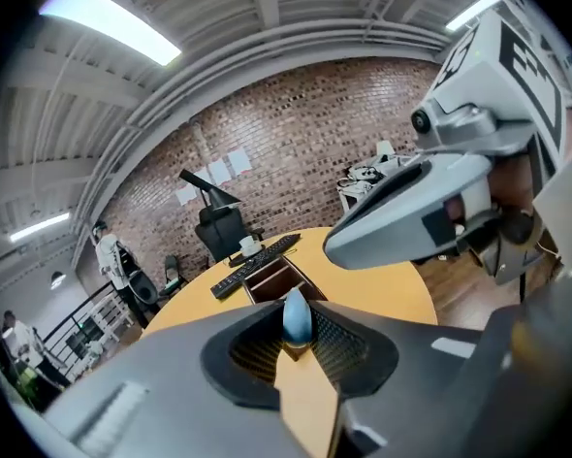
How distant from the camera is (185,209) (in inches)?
73.47

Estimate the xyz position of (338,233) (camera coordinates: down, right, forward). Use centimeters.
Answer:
(0.3, 3.3, 8.8)

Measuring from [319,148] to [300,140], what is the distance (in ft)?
0.82

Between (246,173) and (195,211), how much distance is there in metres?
0.91

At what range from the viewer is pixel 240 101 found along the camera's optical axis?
56.25 inches

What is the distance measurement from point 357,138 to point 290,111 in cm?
87.2

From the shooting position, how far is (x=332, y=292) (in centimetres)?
31.2

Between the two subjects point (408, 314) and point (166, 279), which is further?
point (166, 279)

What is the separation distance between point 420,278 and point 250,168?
183.0cm

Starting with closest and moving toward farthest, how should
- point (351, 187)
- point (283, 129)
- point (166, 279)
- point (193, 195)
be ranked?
point (351, 187) → point (283, 129) → point (193, 195) → point (166, 279)

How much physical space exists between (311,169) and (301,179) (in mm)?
174

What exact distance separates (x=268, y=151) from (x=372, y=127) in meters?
1.36

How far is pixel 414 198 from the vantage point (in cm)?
5.1

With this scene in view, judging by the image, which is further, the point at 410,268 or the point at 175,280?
the point at 175,280

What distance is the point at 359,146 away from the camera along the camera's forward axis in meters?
1.54

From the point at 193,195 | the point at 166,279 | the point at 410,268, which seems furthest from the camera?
the point at 166,279

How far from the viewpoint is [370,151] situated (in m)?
1.55

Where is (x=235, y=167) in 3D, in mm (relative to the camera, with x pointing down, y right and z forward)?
(-759, -631, 1685)

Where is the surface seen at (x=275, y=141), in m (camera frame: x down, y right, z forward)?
(-1.038, -0.128, 1.578)

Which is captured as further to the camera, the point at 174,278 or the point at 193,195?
the point at 174,278

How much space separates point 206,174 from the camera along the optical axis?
1.71 meters

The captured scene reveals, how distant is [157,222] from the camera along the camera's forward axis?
194.2 cm

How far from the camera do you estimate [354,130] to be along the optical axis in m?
1.48
